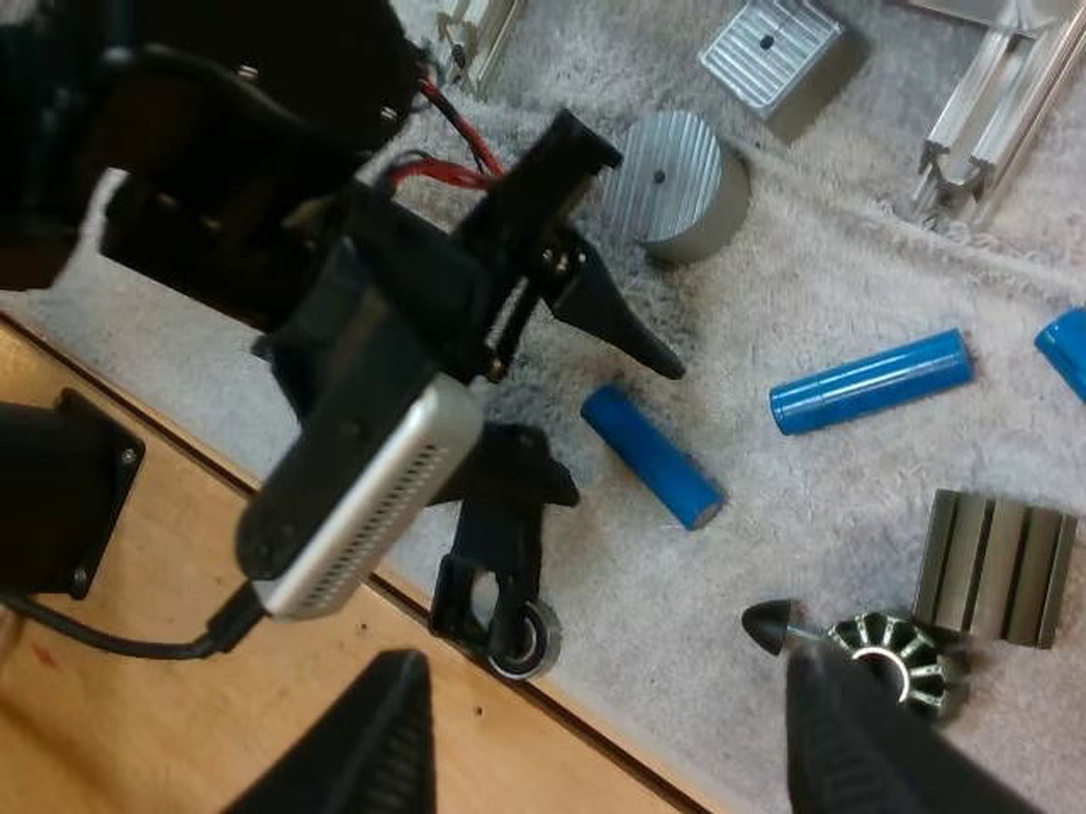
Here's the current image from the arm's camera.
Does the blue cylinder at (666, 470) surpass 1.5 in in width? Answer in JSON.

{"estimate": false}

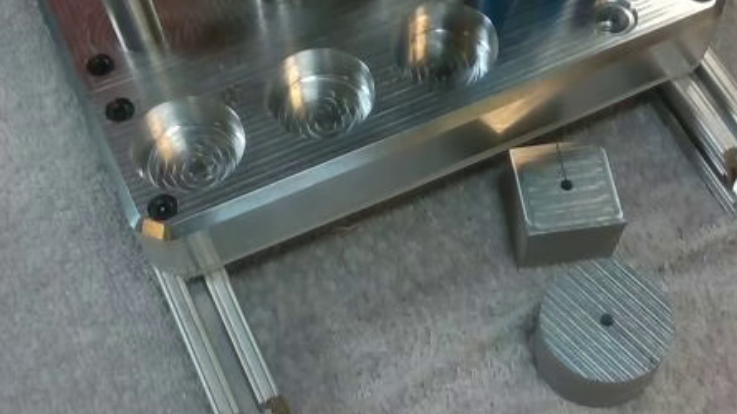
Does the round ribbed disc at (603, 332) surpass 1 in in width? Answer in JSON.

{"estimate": true}

